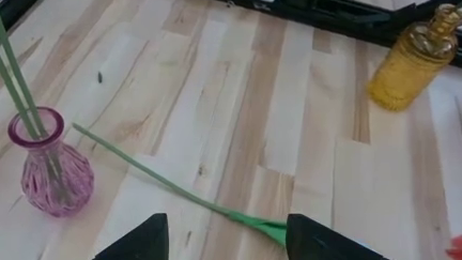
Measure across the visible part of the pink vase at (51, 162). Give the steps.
Physical size ≈ 4.5 cm
Opposite edges: (24, 172), (78, 153)
Size in pixels = √((78 - 24)² + (172 - 153)²) = 57 px
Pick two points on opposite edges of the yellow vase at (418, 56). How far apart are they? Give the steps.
Physical size ≈ 6.1 cm
Opposite edges: (399, 39), (437, 73)
Size in pixels = √((437 - 399)² + (73 - 39)²) = 51 px
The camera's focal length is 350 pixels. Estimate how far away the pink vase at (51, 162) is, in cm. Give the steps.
Distance = focal length × physical size / size in pixels = 350 × 4.5 / 57 = 27.6 cm
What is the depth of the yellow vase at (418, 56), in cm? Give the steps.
Distance = focal length × physical size / size in pixels = 350 × 6.1 / 51 = 41.9 cm
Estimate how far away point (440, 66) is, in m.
0.407
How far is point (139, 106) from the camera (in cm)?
41.3
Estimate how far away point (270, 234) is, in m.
0.334
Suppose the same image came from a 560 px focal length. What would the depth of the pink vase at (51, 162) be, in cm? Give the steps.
Distance = focal length × physical size / size in pixels = 560 × 4.5 / 57 = 44.2 cm
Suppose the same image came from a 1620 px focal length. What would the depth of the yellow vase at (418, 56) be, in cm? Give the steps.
Distance = focal length × physical size / size in pixels = 1620 × 6.1 / 51 = 193.8 cm
